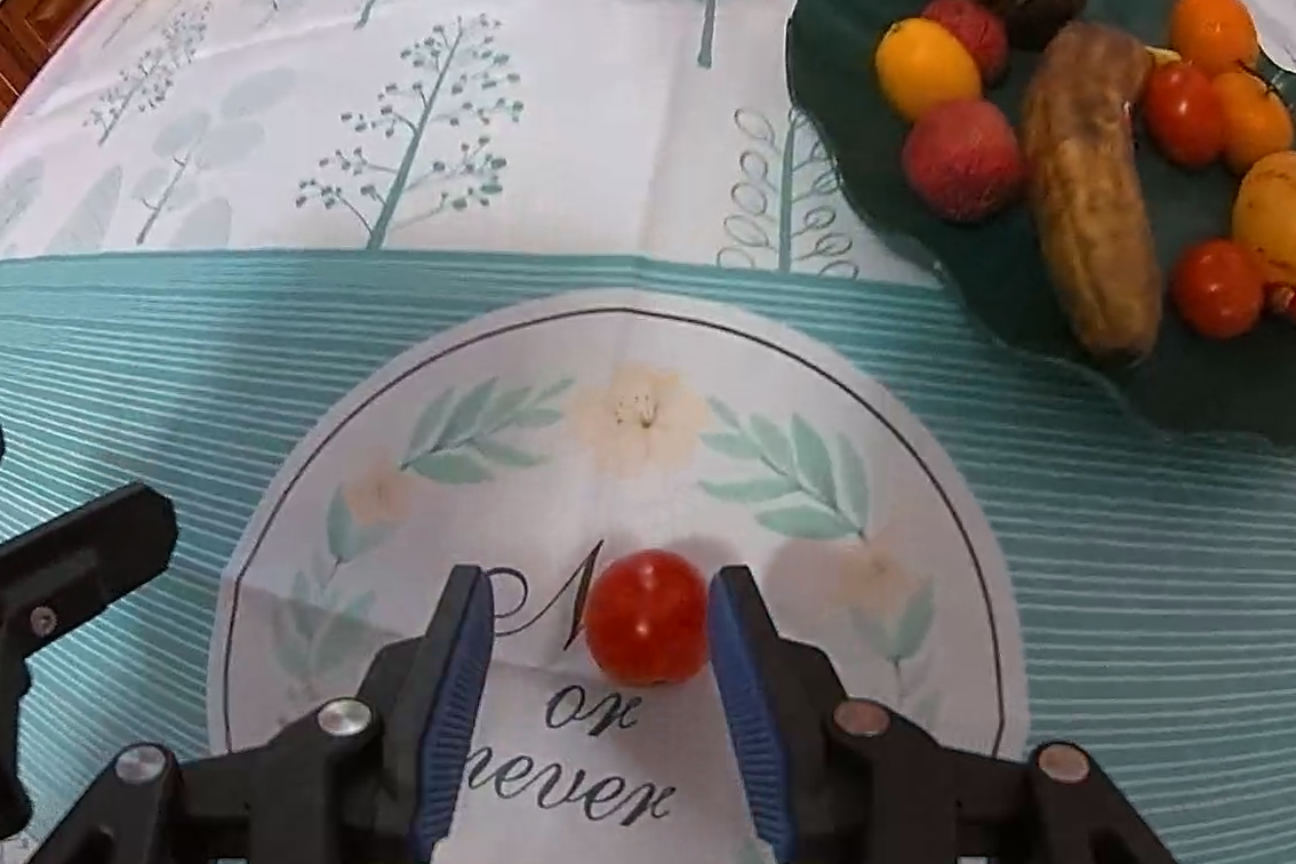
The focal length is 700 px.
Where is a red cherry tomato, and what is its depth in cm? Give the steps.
Position in the image: (644, 614)
Opposite edges: (643, 551), (646, 685)
Apparent size = √((646 - 643)² + (685 - 551)²) = 134 px
Physical size ≈ 2.7 cm
Depth = focal length · physical size / apparent size = 700 · 2.7 / 134 = 14.1 cm
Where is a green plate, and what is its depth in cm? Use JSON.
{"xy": [1006, 289], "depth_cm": 15.0}
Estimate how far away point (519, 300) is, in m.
0.19
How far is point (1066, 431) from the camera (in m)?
0.15
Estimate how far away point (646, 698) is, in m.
0.14
